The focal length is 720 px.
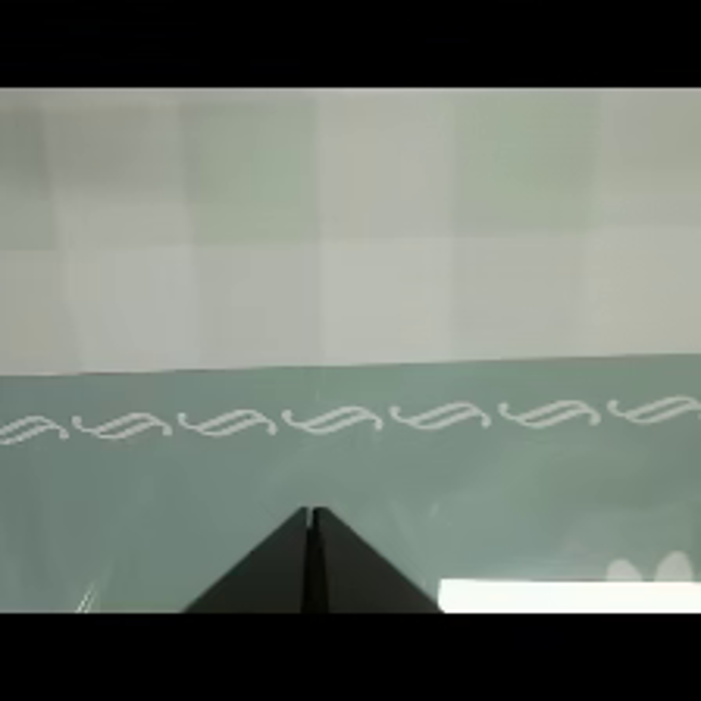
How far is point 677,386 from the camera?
24.7 centimetres

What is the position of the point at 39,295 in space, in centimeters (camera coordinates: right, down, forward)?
(-8.8, -3.1, 23.8)

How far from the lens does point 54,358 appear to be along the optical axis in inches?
9.64

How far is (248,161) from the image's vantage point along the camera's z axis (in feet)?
0.73

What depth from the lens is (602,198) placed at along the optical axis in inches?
8.94

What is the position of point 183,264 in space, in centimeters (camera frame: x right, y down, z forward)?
(-4.0, -4.1, 23.4)

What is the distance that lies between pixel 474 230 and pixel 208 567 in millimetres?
155

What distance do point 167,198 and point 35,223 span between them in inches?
1.70

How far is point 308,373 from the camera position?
247 mm

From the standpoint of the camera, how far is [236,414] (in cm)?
25.1

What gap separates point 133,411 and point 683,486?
0.20 meters

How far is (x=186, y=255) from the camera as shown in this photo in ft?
0.76

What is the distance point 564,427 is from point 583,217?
0.236 feet

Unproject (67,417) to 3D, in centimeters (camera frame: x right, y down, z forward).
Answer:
(-8.3, 1.0, 25.2)

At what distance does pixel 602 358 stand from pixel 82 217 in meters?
0.18

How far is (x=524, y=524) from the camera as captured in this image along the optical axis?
0.865 ft

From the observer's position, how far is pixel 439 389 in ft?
0.81

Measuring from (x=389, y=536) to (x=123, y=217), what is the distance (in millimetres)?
146
